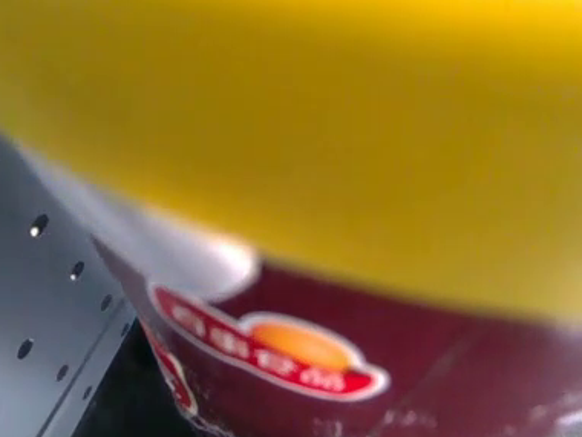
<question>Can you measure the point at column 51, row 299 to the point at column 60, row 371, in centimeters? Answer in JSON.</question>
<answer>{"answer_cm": 3.0}</answer>
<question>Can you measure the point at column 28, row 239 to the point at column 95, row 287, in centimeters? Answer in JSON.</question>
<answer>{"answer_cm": 3.9}</answer>
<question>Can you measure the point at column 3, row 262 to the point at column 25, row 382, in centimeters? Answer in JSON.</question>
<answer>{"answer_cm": 4.1}</answer>
